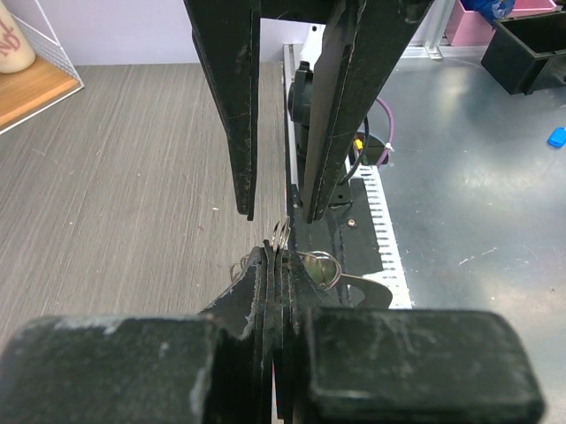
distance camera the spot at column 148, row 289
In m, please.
Its depth is about 0.41 metres.
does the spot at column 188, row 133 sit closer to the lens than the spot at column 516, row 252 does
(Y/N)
N
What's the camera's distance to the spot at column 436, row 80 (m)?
0.63 metres from the camera.
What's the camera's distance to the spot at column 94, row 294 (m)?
That's 0.40 metres.
